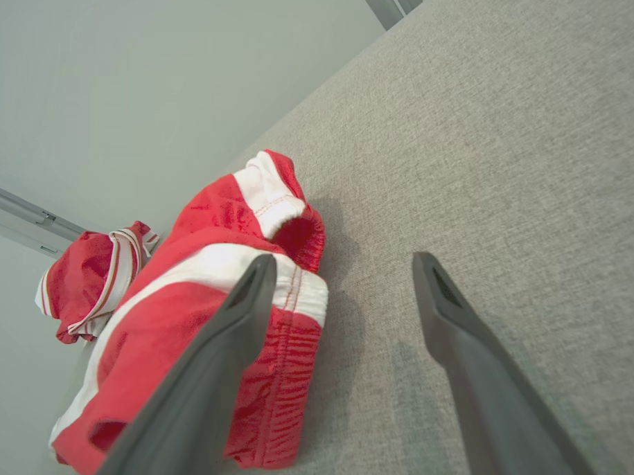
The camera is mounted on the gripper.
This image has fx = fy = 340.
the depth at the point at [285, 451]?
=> 13.6 cm or so.
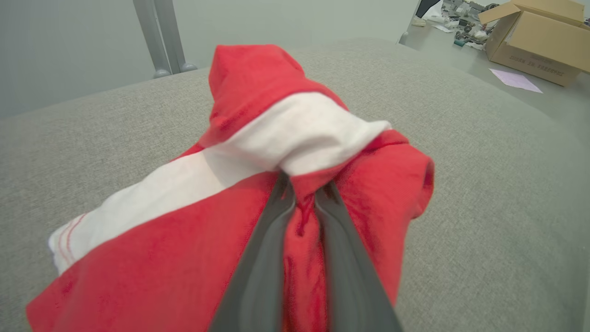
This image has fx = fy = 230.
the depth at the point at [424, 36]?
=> 161.5 cm or so.
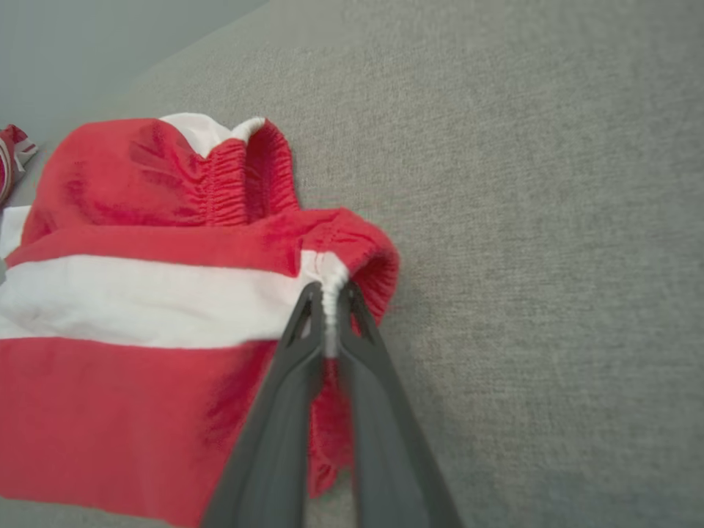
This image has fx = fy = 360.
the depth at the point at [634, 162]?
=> 12.2 cm or so.
